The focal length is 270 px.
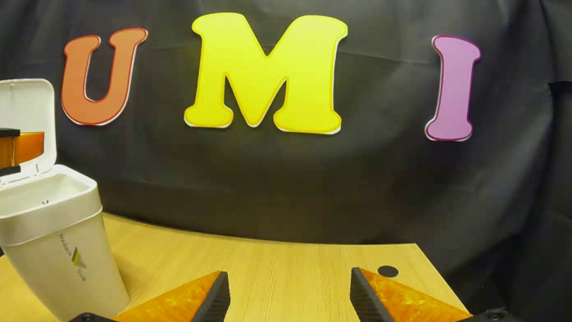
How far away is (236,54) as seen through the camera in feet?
1.853

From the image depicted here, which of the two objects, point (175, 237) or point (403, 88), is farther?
point (175, 237)

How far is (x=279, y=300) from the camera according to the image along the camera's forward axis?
46.2cm

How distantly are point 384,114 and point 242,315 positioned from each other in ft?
1.910

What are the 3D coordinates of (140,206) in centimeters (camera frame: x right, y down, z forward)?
(-42.0, 14.8, 66.5)

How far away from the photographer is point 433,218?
0.653 metres

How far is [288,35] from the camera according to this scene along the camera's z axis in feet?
1.820

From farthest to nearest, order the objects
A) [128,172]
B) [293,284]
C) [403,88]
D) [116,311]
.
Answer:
[128,172] > [403,88] > [293,284] > [116,311]

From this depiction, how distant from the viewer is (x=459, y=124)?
0.579 meters

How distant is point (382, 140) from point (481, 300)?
2.858ft

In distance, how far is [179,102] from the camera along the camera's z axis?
58.8 cm

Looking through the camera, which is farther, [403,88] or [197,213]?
[197,213]

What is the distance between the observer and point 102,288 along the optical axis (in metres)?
0.308

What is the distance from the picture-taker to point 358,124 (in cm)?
59.1

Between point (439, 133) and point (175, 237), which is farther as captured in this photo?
point (175, 237)

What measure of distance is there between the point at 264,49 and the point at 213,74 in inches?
5.39

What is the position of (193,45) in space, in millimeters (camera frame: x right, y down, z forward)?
(-228, -321, 561)

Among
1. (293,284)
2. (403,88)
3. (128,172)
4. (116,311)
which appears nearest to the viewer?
(116,311)

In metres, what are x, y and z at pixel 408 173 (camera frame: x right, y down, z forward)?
(0.312, 0.036, 0.619)

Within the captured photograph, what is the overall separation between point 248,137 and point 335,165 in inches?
8.58

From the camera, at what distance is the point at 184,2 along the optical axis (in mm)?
537

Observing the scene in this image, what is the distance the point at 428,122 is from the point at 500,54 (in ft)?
1.277

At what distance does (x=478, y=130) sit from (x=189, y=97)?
2.511 ft
